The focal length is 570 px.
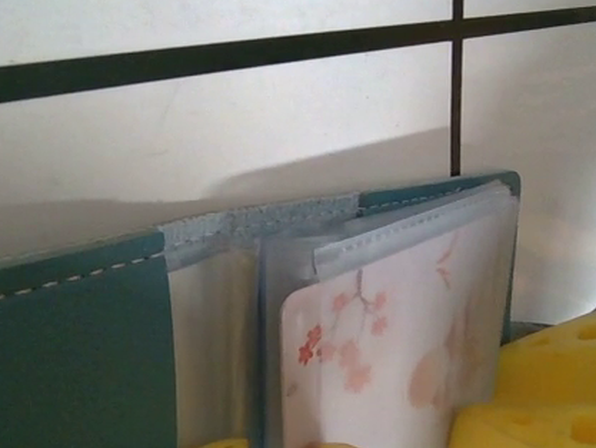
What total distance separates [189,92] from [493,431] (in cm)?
8.2

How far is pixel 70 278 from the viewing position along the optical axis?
0.066m

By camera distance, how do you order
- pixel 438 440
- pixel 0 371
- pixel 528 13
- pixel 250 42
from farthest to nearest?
pixel 528 13 → pixel 438 440 → pixel 250 42 → pixel 0 371

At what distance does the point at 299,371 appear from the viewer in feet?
0.270

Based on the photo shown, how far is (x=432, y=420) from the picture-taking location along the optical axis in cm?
11.3

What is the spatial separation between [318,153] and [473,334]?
52mm

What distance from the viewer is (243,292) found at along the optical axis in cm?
8.8

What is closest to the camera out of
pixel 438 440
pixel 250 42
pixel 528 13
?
pixel 250 42

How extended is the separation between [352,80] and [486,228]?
4.0 cm

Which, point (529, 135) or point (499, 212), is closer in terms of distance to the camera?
point (499, 212)

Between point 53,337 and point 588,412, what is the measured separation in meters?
0.093

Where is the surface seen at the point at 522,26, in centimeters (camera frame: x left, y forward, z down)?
(-5.2, 13.6, -4.6)

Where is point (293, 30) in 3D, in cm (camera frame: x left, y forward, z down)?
(0.1, 9.1, -3.0)

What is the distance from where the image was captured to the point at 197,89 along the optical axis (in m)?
0.081

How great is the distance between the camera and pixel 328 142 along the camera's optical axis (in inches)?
3.96

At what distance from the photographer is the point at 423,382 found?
0.353ft

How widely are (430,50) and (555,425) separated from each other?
75 mm

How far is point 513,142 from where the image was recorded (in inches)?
5.63

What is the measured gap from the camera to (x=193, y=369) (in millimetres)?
83

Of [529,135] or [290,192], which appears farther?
[529,135]

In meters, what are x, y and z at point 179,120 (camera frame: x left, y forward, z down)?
(0.017, 0.080, -0.014)

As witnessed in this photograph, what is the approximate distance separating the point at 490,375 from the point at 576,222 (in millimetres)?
74

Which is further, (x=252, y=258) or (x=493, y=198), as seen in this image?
(x=493, y=198)
